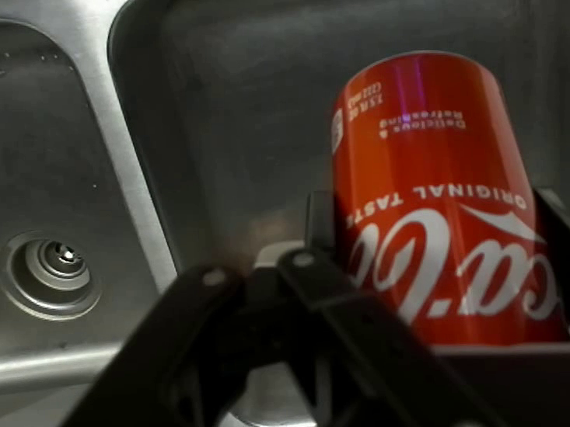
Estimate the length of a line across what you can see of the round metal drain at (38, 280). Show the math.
Physical span ≈ 9.6 cm
Endpoints: (8, 296), (83, 257)
Span in the image = √((83 - 8)² + (296 - 257)²) = 85 px
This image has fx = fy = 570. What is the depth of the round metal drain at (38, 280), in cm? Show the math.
Distance from the camera = focal length · physical span / span in the image = 570 · 9.6 / 85 = 64.4 cm
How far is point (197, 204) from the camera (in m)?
0.537
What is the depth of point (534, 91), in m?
0.523
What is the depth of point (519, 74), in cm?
52.0
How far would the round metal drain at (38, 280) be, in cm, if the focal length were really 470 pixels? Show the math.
Distance from the camera = focal length · physical span / span in the image = 470 · 9.6 / 85 = 53.1 cm
